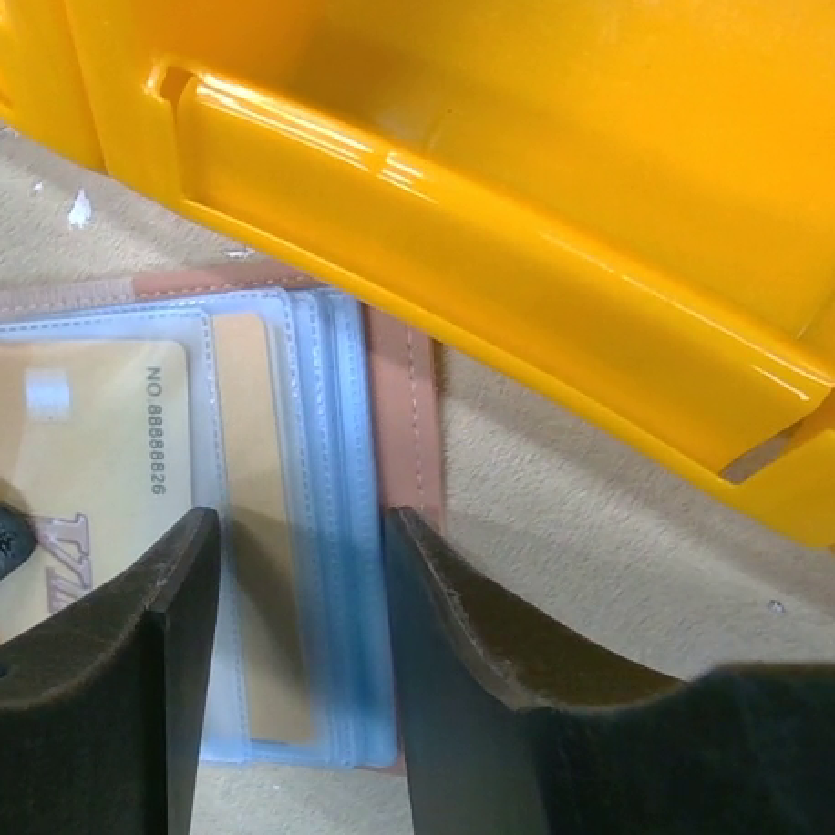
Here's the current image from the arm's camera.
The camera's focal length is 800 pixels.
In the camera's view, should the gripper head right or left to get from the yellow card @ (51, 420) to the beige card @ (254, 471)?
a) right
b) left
a)
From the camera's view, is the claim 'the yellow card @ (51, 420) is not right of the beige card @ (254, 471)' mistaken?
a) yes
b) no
b)
